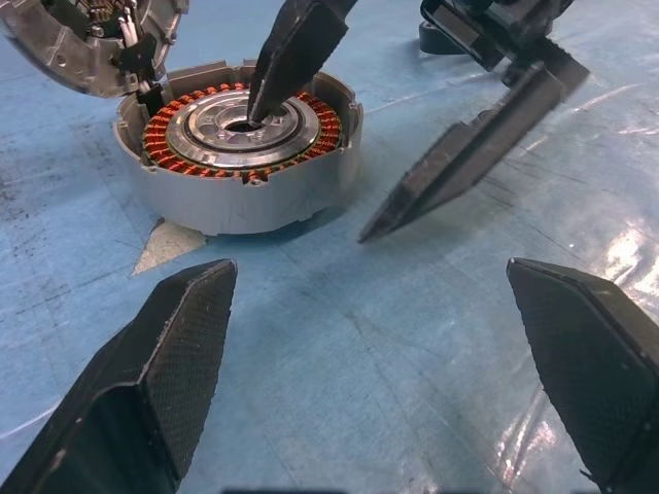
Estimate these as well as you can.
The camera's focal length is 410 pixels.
From where the picture was taken, the spot at x=274, y=326 is about 13 cm away.
Going straight from the spot at x=84, y=409 to the spot at x=477, y=452 covers 9 cm.
The segment joining the spot at x=94, y=44 and the spot at x=400, y=392 has a length of 15 cm.
The spot at x=400, y=392 has a depth from the camera of 11 cm.
